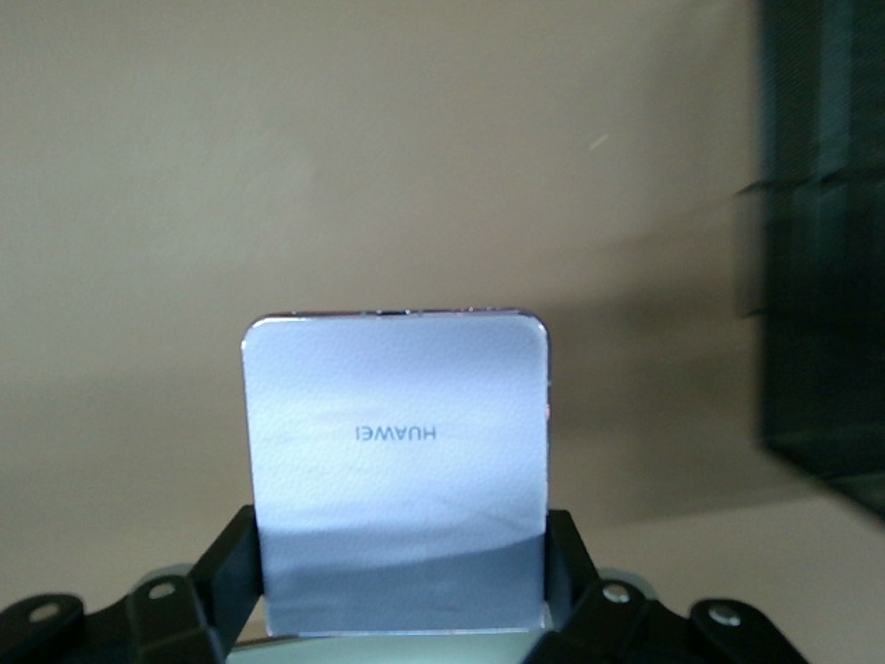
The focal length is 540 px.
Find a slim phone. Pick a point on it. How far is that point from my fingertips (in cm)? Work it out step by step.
Where the fingertips would meet: pixel (410, 529), depth ≈ 16.4 cm
Slim phone: pixel (397, 422), depth ≈ 13.4 cm
Forward = object depth − fingertip depth = 13.4 − 16.4 = -3.0 cm
Right of the fingertips ≈ -0.1 cm
Down from the fingertips ≈ -3.8 cm
Distance = √(forward² + right² + down²) = √((-3.0)² + (-0.1)² + (-3.8)²) = 4.8 cm
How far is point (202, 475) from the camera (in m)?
0.384
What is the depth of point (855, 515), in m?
0.416
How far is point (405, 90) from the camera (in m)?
0.346
